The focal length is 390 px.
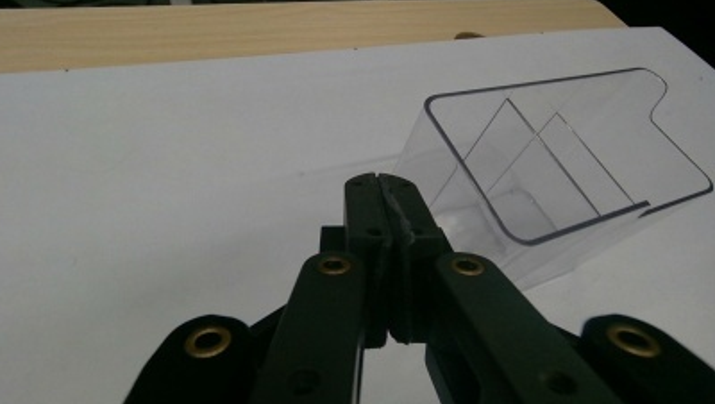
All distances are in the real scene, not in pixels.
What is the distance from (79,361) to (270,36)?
0.26m

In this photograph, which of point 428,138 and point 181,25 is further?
point 181,25

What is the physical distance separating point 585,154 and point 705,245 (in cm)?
15.7

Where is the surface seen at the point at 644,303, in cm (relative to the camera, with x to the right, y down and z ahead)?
(17.4, 6.1, 23.6)

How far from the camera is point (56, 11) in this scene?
11.13 inches

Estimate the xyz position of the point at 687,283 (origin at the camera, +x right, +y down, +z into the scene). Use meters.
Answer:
(0.213, 0.053, 0.252)

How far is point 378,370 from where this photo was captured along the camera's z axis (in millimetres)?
182

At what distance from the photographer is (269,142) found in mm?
240

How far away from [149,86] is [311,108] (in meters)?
0.10

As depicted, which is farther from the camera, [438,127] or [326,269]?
[438,127]

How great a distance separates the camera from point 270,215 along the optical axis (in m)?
0.21

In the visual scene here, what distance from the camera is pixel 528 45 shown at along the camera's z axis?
1.198 ft

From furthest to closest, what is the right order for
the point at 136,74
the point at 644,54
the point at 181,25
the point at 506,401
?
1. the point at 644,54
2. the point at 181,25
3. the point at 136,74
4. the point at 506,401

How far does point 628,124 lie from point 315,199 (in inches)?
6.48

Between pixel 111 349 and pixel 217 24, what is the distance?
0.26 m

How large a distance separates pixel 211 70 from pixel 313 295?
24.1 centimetres

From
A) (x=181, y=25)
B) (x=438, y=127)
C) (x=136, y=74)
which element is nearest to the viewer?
(x=438, y=127)

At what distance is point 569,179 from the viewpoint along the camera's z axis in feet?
0.69

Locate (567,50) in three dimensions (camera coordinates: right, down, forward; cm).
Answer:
(20.2, -14.6, 37.5)

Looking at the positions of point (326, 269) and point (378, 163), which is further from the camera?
point (378, 163)

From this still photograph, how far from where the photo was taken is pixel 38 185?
0.19 metres

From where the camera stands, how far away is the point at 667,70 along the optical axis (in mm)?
400

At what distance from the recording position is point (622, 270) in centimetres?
24.6
